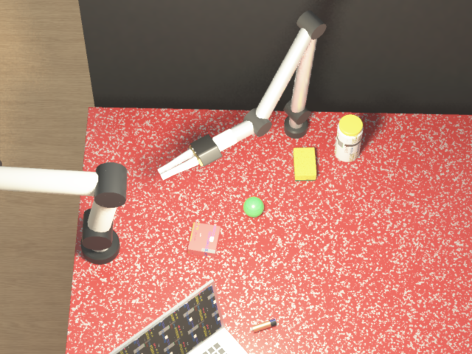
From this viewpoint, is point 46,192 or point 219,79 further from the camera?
point 219,79

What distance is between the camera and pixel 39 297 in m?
4.338

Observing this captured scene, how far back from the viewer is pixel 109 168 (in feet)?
10.690

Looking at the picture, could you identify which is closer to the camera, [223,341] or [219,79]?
[223,341]

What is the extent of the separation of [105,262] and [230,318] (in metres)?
0.372

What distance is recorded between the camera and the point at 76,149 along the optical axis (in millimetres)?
4633

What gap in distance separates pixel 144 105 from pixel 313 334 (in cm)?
99.5

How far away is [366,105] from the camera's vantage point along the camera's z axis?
401.2cm

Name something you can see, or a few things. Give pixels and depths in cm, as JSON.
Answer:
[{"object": "battery", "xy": [264, 325], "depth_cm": 343.5}, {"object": "jar", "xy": [349, 138], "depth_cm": 360.1}]

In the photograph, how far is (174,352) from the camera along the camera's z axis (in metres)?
3.350

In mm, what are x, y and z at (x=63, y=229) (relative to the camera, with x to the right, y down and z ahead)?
(-585, 179, 4468)

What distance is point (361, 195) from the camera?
3.657 meters

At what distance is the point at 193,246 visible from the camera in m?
3.540

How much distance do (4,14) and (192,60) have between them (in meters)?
1.360

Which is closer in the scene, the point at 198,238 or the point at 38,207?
the point at 198,238

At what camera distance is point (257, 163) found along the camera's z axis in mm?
3709

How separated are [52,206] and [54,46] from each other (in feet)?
2.230

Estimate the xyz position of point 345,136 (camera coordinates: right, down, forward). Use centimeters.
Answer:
(30.0, -11.0, 360.2)
